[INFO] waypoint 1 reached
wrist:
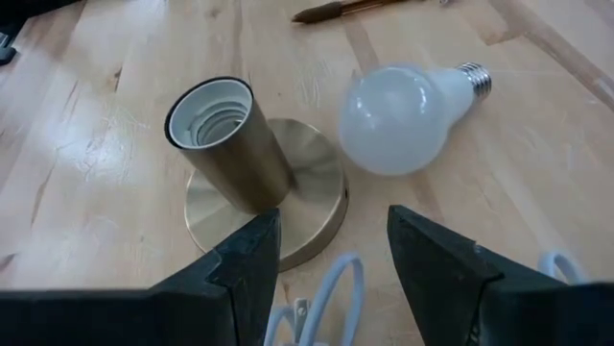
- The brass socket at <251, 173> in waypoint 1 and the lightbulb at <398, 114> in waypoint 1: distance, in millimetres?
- Around 75 mm.
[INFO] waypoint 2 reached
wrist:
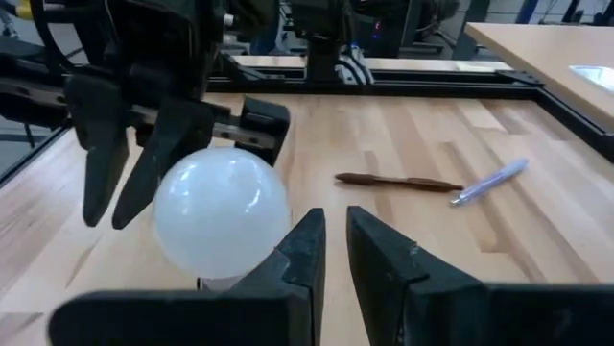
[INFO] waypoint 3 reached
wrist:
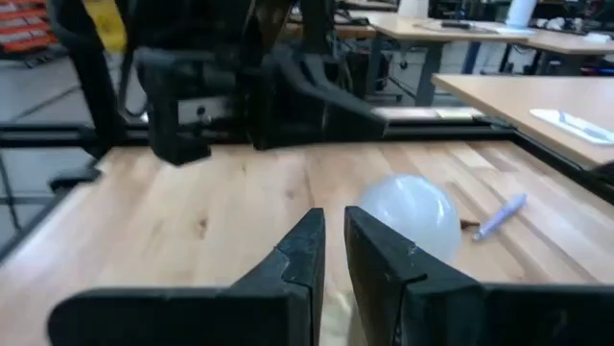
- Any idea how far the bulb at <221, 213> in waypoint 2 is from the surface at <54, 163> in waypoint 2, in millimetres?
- Straight line: 364 mm.
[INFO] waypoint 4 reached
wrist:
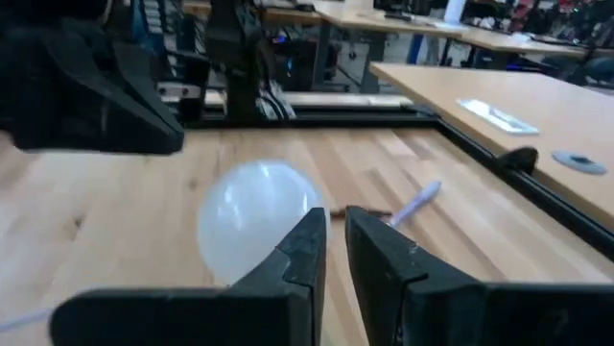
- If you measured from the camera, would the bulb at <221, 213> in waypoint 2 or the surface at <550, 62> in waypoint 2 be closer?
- The bulb at <221, 213> in waypoint 2 is closer to the camera.
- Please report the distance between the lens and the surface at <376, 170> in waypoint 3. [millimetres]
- Looks like 475 mm.
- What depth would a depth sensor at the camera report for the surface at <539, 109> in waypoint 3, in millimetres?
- Its depth is about 737 mm.
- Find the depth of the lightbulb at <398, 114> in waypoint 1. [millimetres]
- About 150 mm.
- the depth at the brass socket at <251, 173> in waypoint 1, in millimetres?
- I'd say 140 mm.
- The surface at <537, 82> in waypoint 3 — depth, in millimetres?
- Maybe 976 mm.
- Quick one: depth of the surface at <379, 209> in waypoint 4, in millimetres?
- I'd estimate 367 mm.
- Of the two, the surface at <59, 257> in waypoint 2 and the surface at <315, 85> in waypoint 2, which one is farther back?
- That's the surface at <315, 85> in waypoint 2.
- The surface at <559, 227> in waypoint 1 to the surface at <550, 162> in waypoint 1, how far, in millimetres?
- I get 38 mm.
